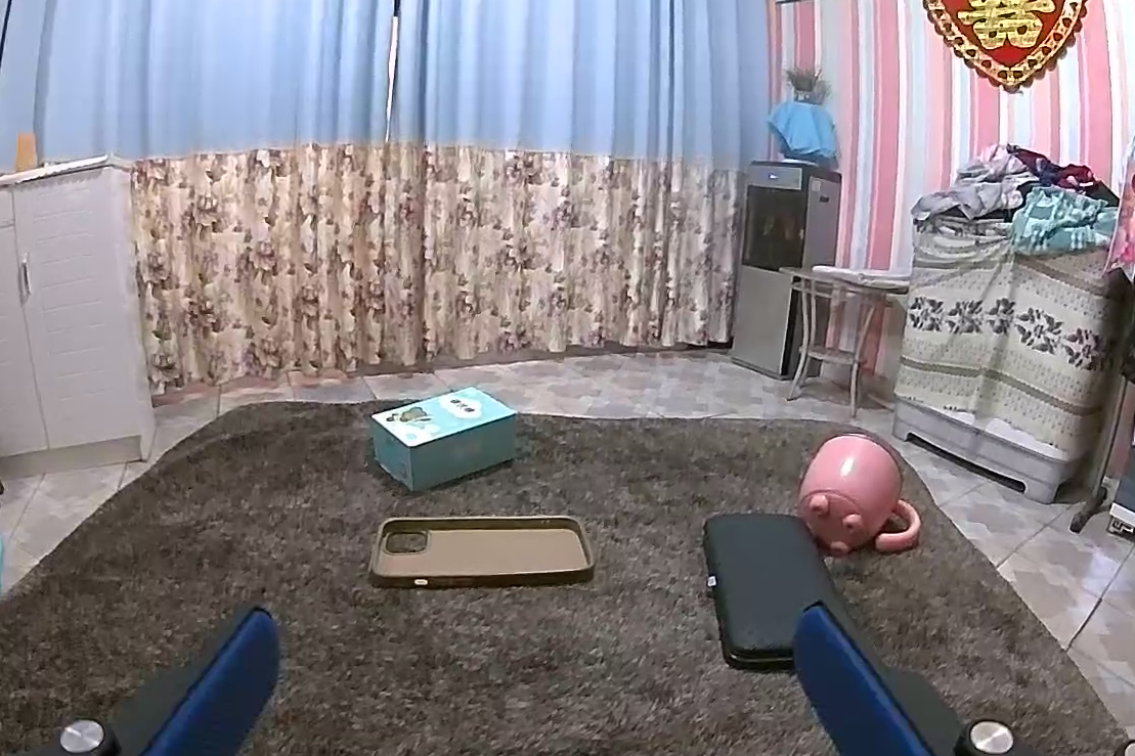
Relative to the pink toy pig, is steering to the right a move away from or toward it?

toward

Suppose the pink toy pig gets flicked horizontally so it leaves the picture as soon as possible. Does it go right or left?

right

